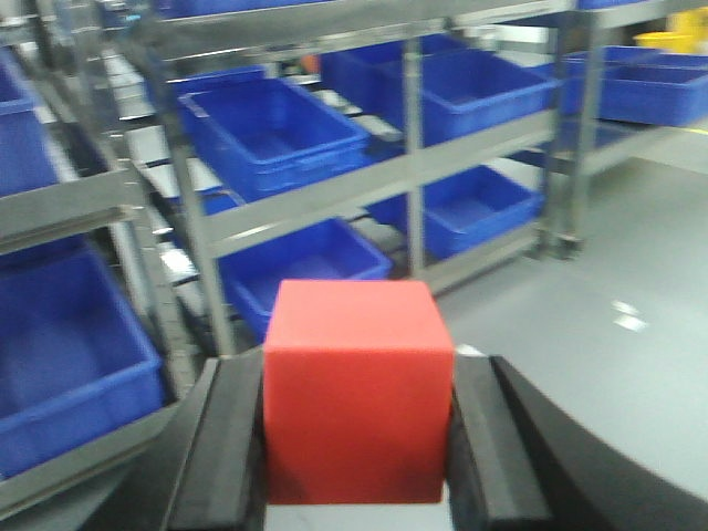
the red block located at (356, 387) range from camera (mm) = 93
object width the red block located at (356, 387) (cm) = 3.2
